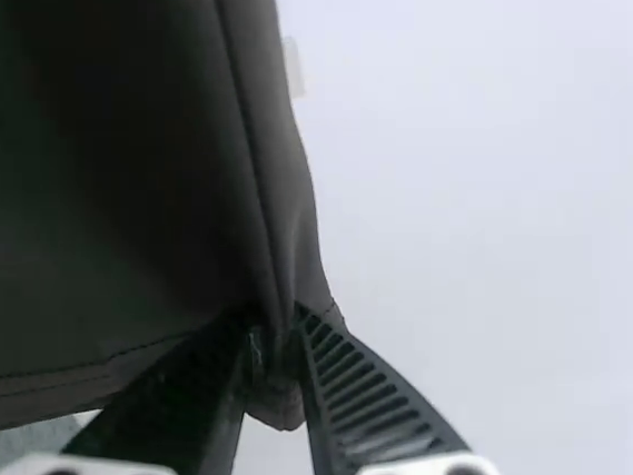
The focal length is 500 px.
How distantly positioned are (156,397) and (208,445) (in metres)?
0.016

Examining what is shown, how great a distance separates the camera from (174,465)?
0.255 feet

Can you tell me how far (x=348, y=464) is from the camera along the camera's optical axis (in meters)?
0.080

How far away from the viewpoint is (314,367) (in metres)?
0.104

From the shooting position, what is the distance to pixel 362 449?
8.3 centimetres

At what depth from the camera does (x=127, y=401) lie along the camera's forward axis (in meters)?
0.092

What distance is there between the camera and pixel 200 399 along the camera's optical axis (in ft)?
0.308

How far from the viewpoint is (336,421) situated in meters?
0.090

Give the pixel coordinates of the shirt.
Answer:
[96,158]

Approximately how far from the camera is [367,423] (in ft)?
0.294

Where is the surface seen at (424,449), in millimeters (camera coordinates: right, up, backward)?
(17, -34, -84)

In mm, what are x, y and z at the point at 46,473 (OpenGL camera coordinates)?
(-38, -33, -71)
